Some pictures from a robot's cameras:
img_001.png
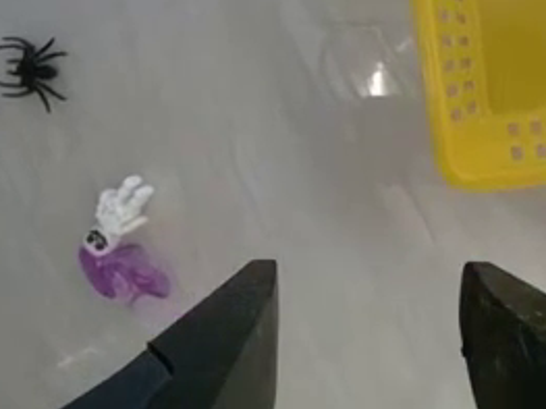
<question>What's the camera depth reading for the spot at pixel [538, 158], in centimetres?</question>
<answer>17.6 cm.</answer>
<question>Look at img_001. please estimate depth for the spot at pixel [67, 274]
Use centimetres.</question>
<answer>28.9 cm.</answer>
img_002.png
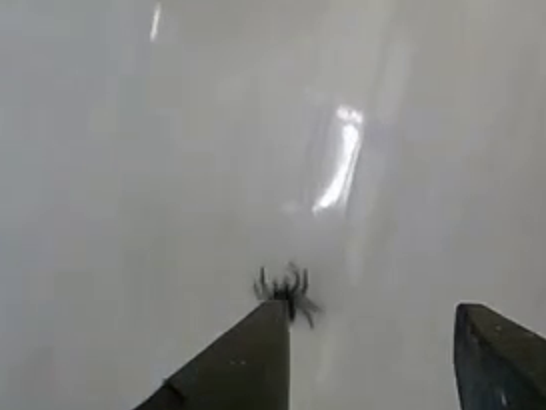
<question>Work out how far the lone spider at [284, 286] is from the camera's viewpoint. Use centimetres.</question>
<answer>29.4 cm.</answer>
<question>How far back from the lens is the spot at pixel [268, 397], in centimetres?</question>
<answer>8.1 cm.</answer>
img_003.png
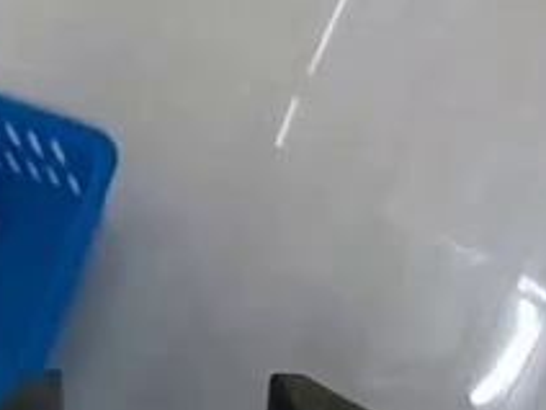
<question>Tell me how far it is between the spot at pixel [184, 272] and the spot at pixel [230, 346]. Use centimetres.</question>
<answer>2.7 cm.</answer>
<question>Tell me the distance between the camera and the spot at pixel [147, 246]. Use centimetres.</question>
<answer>25.7 cm.</answer>
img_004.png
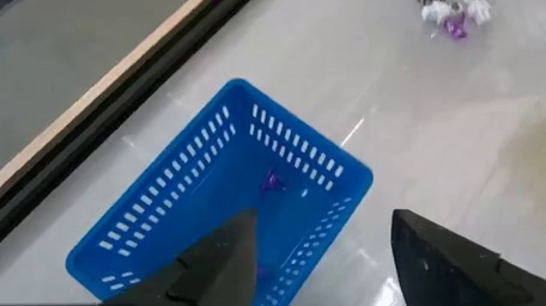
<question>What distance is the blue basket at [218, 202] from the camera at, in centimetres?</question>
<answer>28.4 cm.</answer>
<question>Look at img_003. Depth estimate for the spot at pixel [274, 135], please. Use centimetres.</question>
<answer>26.3 cm.</answer>
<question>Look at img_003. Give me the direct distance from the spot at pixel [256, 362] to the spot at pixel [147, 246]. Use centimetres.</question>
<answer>4.8 cm.</answer>
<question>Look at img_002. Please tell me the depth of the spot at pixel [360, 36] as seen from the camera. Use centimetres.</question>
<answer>30.0 cm.</answer>
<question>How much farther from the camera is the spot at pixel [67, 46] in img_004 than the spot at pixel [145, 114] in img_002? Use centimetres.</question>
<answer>101.1 cm.</answer>
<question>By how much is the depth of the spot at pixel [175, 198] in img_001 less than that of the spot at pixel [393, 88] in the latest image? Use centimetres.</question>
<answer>5.6 cm.</answer>
